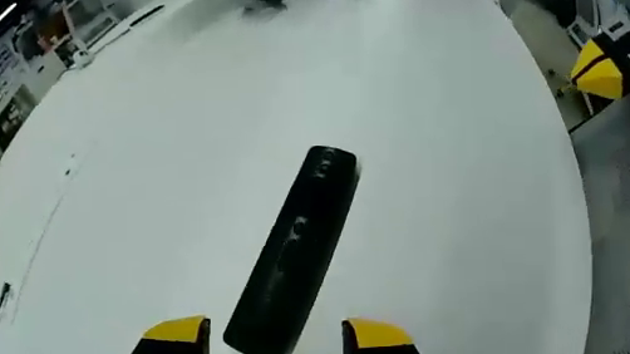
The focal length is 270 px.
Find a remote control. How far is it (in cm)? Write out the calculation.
Location: (291, 254)
Opposite edges: (266, 239), (328, 268)
Apparent span = sqrt((328 - 266)^2 + (268 - 239)^2) = 68 px
True span: about 4.4 cm
Depth = focal length * true span / apparent span = 270 * 4.4 / 68 = 17.5 cm
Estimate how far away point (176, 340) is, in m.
0.077
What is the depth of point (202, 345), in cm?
7.7
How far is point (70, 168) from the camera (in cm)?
29.2
